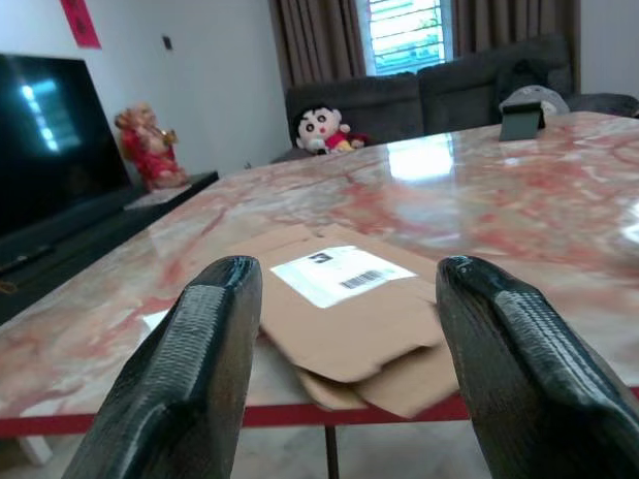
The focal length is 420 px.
**I'm wondering how far pixel (579,205) is from the cardboard located at (349,313). Measure in cm. Answer in JSON.**
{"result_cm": 29.3}

**I'm wondering how far pixel (507,260) is from pixel (161,290). Measure in cm. Answer in JSON.**
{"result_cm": 33.7}

**I'm wondering how far pixel (378,419) is from pixel (490,184). Measure in cm. Answer in JSON.**
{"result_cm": 41.5}

